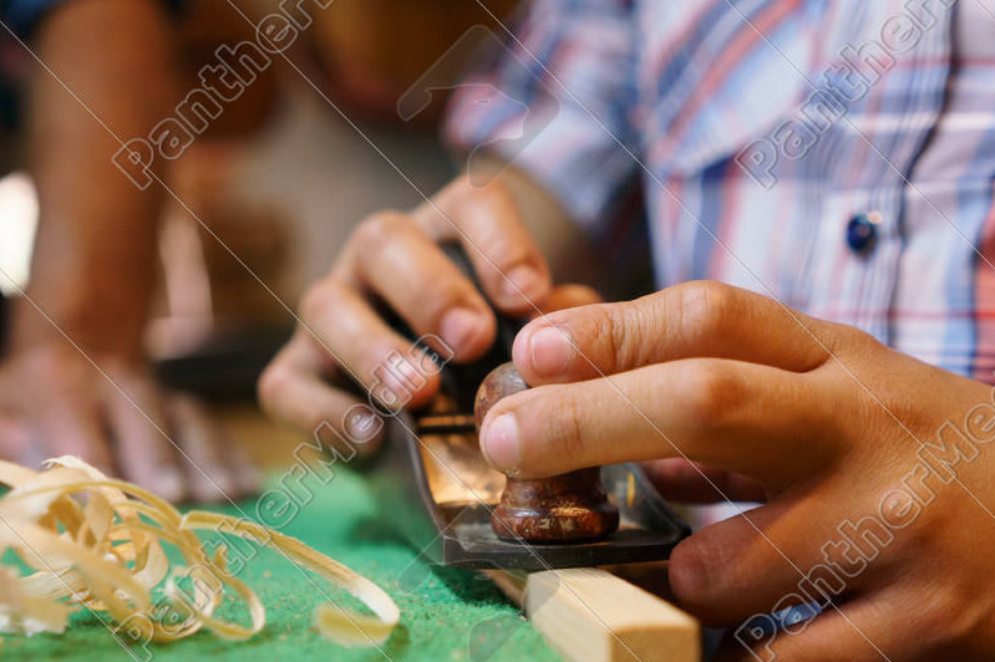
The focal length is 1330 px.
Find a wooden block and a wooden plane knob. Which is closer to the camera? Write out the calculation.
Wooden block: pixel (622, 648), depth ~ 31.1 cm
Wooden plane knob: pixel (549, 495), depth ~ 38.8 cm
Comparison: 31.1 < 38.8
Closer to the camera: wooden block
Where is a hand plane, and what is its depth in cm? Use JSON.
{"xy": [482, 490], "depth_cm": 44.1}
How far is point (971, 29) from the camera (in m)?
0.51
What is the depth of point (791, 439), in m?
0.36
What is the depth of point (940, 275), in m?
0.52
